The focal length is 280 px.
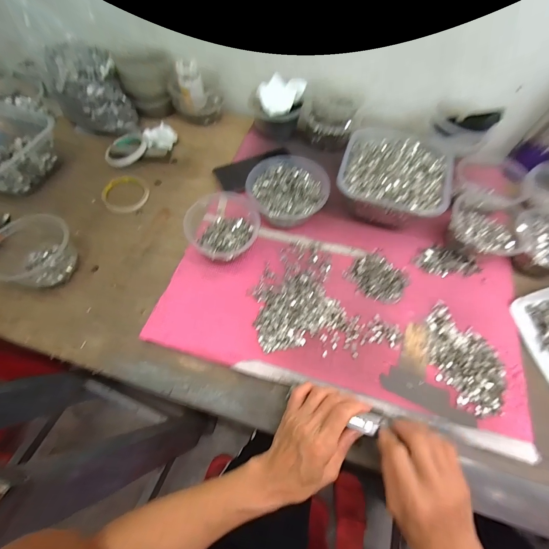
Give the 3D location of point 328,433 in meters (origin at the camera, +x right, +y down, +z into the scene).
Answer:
(0.057, 0.167, 0.293)

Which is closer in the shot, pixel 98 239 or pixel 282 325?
pixel 282 325

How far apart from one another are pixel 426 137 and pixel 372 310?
0.336 meters

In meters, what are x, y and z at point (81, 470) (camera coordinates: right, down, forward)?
(-0.341, 0.345, 0.493)

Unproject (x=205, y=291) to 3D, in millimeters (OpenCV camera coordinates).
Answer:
(-106, 26, 430)

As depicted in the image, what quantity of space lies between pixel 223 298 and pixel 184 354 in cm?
9.8

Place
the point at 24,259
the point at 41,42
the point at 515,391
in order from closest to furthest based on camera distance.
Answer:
1. the point at 515,391
2. the point at 24,259
3. the point at 41,42

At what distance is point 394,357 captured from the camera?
0.391 meters

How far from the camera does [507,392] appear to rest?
36.5cm

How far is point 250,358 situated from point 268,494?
0.151m

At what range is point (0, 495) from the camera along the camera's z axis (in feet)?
1.177

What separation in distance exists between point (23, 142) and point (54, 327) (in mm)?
403

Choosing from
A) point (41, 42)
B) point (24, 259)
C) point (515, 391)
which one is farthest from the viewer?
point (41, 42)

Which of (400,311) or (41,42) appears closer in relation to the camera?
(400,311)

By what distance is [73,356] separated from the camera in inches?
15.16

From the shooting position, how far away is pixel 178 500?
0.304m

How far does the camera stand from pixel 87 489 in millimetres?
518

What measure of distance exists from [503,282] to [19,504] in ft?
2.574

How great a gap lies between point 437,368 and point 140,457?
65.9 cm

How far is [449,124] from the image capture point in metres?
0.483

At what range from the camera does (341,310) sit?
1.369 feet

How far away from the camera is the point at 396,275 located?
0.441 metres
